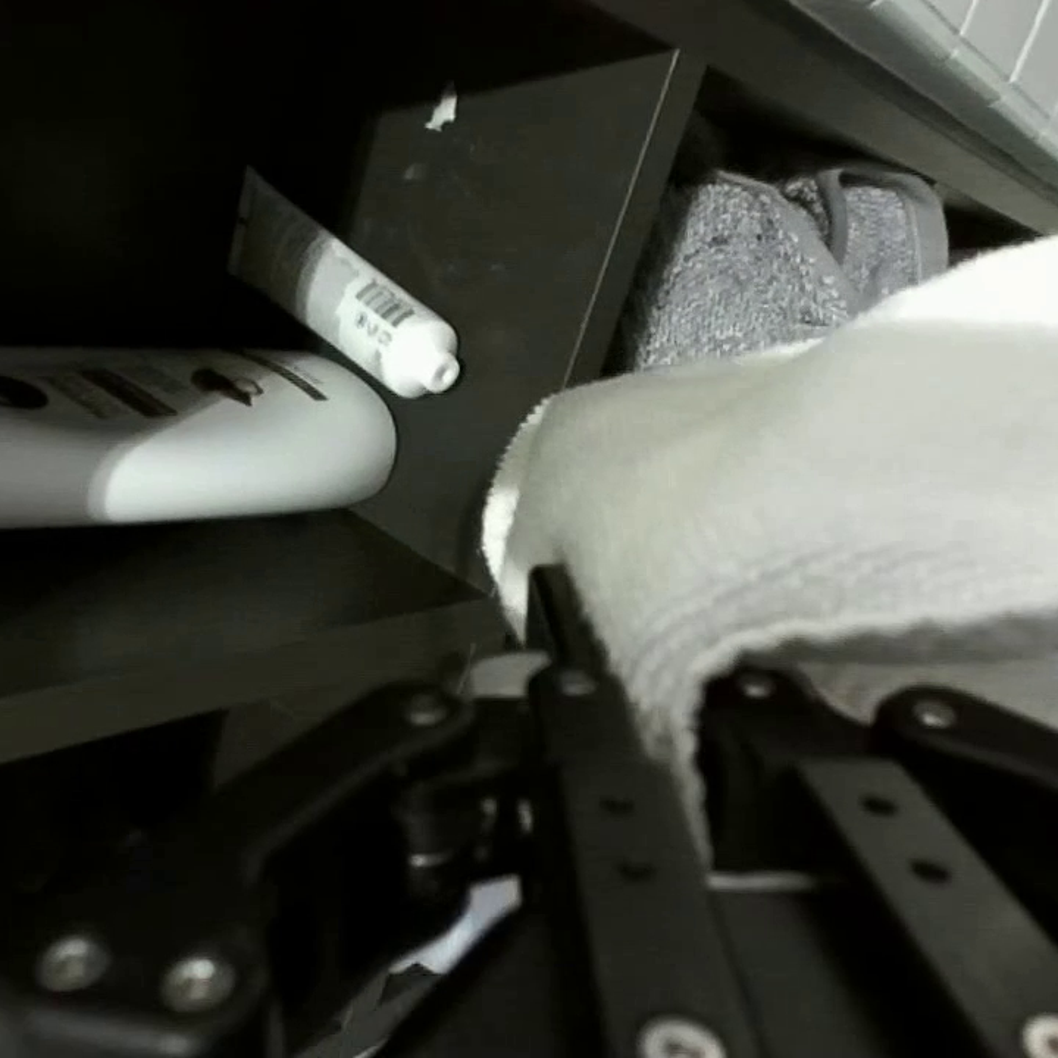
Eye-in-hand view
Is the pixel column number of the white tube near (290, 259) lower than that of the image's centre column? Yes.
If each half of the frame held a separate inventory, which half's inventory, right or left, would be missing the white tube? Right.
